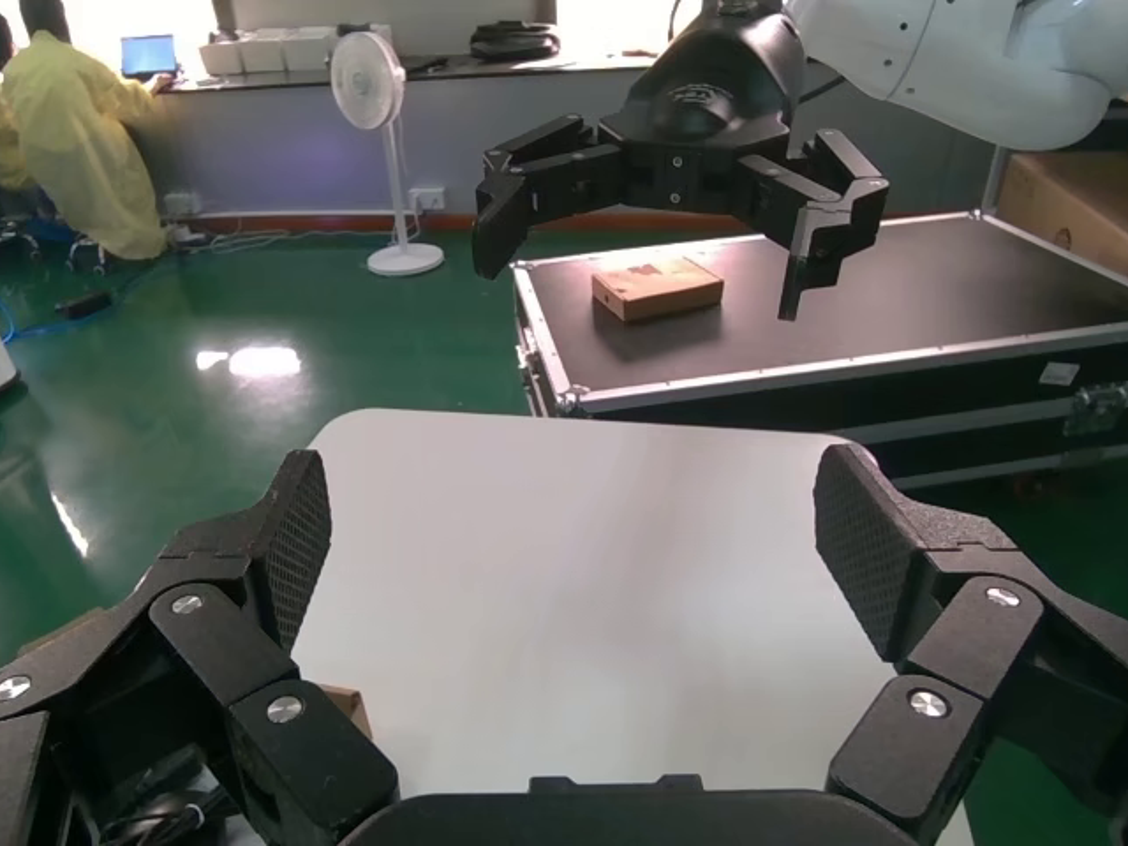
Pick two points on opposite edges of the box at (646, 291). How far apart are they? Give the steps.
Actual size: about 28.9 cm
Edge pixels: (597, 299), (722, 279)
Size in the image = sqrt((722 - 597)^2 + (299 - 279)^2) = 127 px
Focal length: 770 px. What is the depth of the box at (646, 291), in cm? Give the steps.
Distance = focal length * actual size / size in the image = 770 * 28.9 / 127 = 175.2 cm
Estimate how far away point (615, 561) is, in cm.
66.1
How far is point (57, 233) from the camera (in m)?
3.76
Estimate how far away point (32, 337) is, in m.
2.92
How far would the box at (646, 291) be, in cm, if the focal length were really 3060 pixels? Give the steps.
Distance = focal length * actual size / size in the image = 3060 * 28.9 / 127 = 696.3 cm
